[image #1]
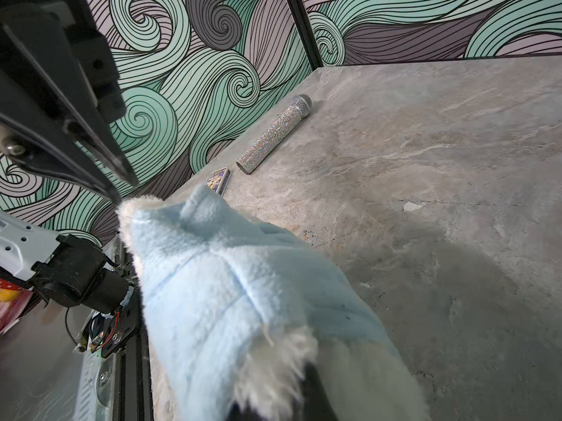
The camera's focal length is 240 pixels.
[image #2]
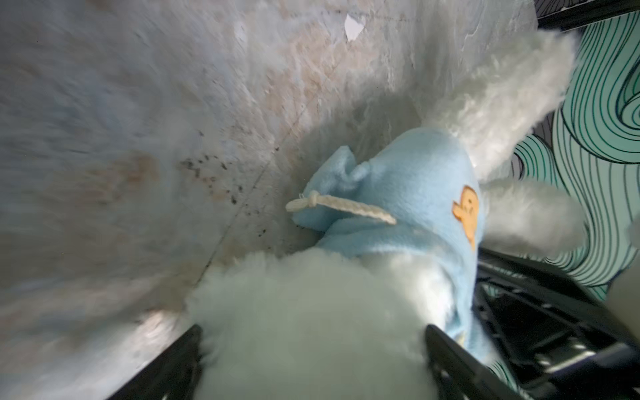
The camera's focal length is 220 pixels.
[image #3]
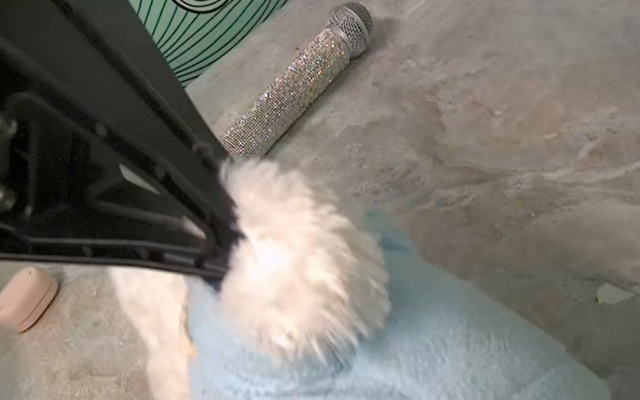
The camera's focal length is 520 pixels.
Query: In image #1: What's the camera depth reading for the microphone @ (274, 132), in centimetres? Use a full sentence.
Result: Relative to the camera, the microphone @ (274, 132) sits at a depth of 54.3 centimetres.
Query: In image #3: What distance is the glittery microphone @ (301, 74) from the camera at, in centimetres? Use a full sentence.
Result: The glittery microphone @ (301, 74) appears at a camera distance of 54.0 centimetres.
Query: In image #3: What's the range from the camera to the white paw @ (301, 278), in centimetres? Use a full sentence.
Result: The white paw @ (301, 278) appears at a camera distance of 11.7 centimetres.
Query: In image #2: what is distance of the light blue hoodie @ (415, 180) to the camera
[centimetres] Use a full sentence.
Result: The z-distance from the camera to the light blue hoodie @ (415, 180) is 11.9 centimetres.
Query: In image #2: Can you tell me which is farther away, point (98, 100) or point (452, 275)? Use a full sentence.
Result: Comparing how far point (98, 100) and point (452, 275) are from the camera, the farther is point (452, 275).
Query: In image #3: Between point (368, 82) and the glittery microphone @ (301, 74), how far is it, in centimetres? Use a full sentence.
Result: Taking depth into account, the glittery microphone @ (301, 74) and point (368, 82) are 6.9 centimetres apart.
